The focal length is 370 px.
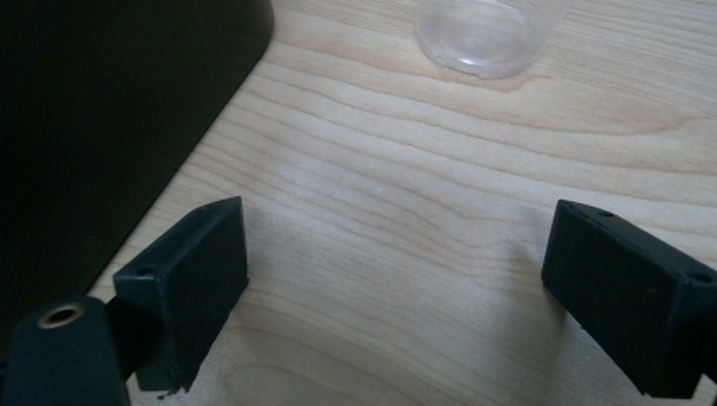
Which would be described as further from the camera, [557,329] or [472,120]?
[472,120]

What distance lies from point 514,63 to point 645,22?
0.062m

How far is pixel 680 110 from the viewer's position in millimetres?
125

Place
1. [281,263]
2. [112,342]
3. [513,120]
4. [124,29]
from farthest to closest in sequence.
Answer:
[513,120] → [281,263] → [124,29] → [112,342]

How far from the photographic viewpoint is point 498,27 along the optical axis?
5.70 inches

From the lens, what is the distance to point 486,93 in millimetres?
130

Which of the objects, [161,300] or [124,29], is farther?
[124,29]

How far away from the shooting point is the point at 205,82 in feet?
0.374

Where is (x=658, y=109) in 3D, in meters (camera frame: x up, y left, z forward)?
(0.033, -0.104, 0.126)

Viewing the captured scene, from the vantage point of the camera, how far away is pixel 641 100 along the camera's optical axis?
5.02 inches

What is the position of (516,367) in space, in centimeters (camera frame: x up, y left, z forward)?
(-4.0, -3.9, 9.0)

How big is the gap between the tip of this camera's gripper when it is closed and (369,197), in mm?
12

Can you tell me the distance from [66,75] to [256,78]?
0.225 feet

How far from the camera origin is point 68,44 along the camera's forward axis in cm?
7.2

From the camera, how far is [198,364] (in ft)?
0.230

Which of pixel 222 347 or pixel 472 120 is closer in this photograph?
pixel 222 347

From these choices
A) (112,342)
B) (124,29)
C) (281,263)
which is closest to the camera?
(112,342)

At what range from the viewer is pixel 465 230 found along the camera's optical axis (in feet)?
0.350

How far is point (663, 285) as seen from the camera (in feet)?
0.192

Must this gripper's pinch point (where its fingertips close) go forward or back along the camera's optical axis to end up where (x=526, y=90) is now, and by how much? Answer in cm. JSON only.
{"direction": "forward", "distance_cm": 1.8}

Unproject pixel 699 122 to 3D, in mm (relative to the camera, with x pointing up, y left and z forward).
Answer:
(27, -115, 123)

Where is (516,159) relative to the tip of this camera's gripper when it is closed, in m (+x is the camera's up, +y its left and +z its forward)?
(0.022, -0.042, 0.005)

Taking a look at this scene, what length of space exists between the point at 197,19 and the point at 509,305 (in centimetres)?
11.6

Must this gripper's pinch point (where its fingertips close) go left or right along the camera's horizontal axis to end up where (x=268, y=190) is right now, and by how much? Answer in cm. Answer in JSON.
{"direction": "left", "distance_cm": 3.7}

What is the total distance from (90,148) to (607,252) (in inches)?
4.43

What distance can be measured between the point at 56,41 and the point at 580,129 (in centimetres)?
14.3

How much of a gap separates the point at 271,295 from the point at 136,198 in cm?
4.7
